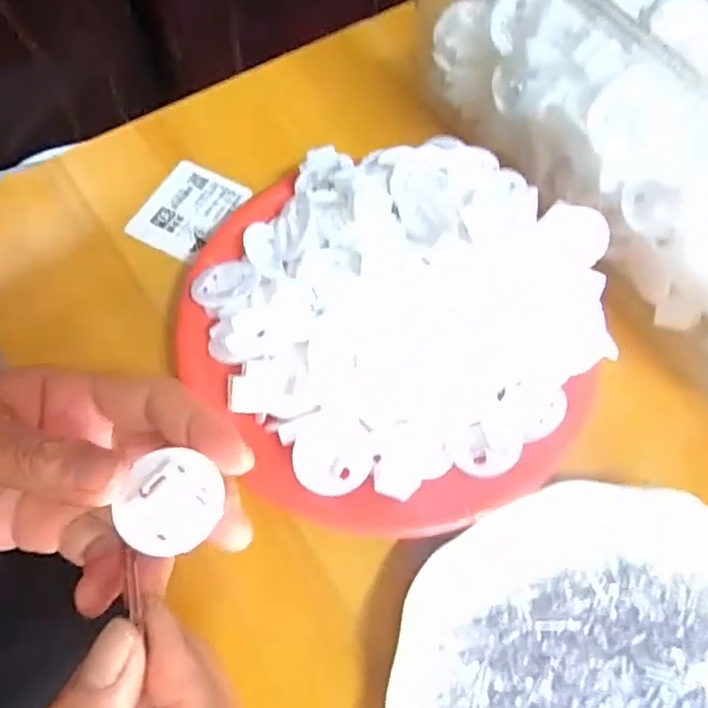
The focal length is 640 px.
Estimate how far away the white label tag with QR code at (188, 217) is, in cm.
35.8
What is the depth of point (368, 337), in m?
0.267
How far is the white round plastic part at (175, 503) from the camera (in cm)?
19.7
